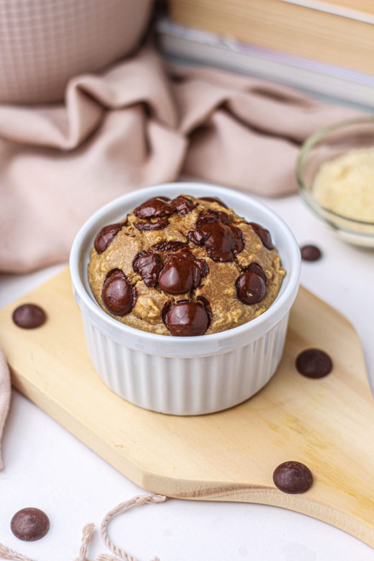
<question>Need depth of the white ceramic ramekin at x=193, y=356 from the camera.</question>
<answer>37.8 centimetres</answer>
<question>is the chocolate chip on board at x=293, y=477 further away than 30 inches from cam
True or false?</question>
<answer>false</answer>
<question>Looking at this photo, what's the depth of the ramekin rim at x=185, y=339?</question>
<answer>37.2 centimetres</answer>
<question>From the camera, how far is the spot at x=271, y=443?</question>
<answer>39.9 centimetres</answer>
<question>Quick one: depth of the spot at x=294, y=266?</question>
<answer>40.2 centimetres</answer>
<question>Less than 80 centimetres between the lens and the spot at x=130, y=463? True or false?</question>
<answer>true</answer>
